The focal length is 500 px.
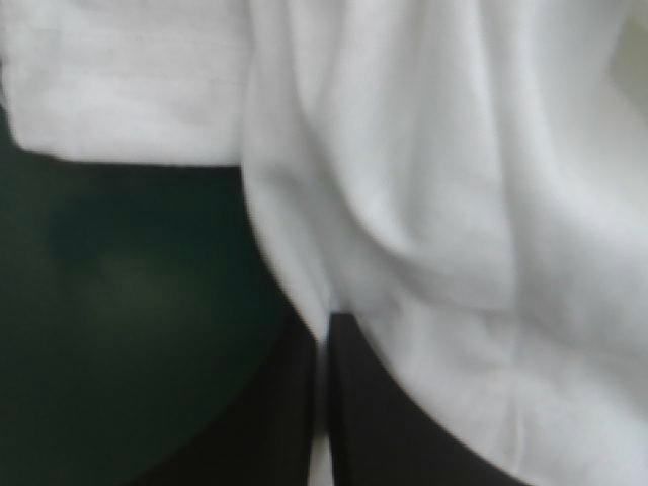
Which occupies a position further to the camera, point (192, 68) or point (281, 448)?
point (192, 68)

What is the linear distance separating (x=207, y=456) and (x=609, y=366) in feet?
0.319

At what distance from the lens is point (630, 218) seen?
104mm

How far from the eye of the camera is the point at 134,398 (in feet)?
0.375

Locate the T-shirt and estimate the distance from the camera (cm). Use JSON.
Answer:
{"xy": [456, 182], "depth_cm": 10.2}

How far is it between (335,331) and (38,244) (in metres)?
0.062

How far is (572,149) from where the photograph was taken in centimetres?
10.3

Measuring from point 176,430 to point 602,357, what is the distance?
10.1cm

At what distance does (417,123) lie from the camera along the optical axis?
0.333ft

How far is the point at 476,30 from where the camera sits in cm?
9.5

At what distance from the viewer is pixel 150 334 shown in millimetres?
108

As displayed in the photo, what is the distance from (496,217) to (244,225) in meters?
0.052

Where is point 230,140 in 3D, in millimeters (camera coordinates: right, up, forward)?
(-18, 15, 99)

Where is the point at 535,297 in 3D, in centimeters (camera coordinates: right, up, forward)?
(4.7, -1.7, 11.0)

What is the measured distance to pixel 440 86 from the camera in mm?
98

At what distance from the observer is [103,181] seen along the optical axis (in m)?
0.097

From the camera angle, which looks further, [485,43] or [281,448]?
[485,43]
